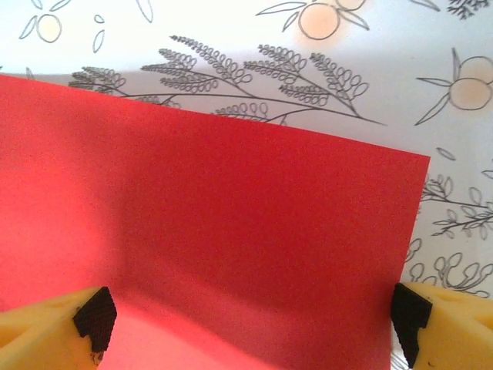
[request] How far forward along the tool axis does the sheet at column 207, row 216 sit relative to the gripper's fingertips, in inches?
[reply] 0.6
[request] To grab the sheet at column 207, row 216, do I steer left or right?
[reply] left
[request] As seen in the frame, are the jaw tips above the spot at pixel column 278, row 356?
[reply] yes
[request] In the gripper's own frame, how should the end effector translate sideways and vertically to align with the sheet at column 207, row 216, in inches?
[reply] 0.6 left; 0.8 up
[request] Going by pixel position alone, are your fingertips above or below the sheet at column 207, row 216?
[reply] below
